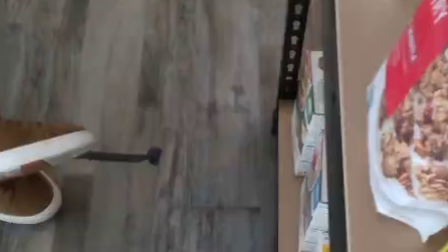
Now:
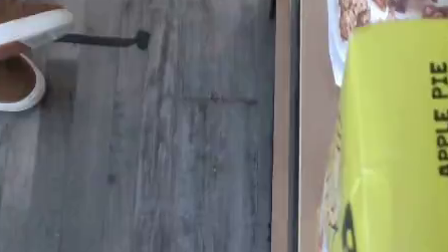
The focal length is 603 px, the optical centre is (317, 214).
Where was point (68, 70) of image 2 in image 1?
[83, 184]
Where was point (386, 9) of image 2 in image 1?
[426, 158]
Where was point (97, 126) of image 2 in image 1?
[110, 235]
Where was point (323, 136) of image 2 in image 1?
out of view
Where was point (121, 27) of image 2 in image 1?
[133, 144]
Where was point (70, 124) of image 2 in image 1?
[84, 235]
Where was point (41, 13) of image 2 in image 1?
[65, 134]
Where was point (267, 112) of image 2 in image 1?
[270, 220]
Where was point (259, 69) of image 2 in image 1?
[262, 181]
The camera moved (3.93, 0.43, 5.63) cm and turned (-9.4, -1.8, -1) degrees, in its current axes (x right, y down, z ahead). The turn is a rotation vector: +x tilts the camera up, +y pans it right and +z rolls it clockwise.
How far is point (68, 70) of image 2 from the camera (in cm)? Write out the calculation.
In image 1: (83, 184)
Lens distortion: small
Corrected for the turn = (83, 184) rotated by (9.4, 1.8, 1) degrees = (101, 80)
Parallax in x = 101 - 68 = 33 px
Pixels from centre = 101 - 317 = -216 px
Depth = (focal length * move right - pixels from centre * move ahead) / parallax = (603 * 3.93 - (-216) * 5.63) / 33 = (2369.79 - (-1216.08)) / 33 = 3585.87 / 33 = 108.7 cm
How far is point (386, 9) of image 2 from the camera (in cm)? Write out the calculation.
In image 1: (426, 158)
Lens distortion: small
Corrected for the turn = (426, 158) rotated by (9.4, 1.8, 1) degrees = (451, 57)
Parallax in x = 451 - 386 = 65 px
Pixels from centre = 451 - 317 = 134 px
Depth = (focal length * move right - pixels from centre * move ahead) / parallax = (603 * 3.93 - 134 * 5.63) / 65 = (2369.79 - 754.42) / 65 = 1615.37 / 65 = 24.9 cm
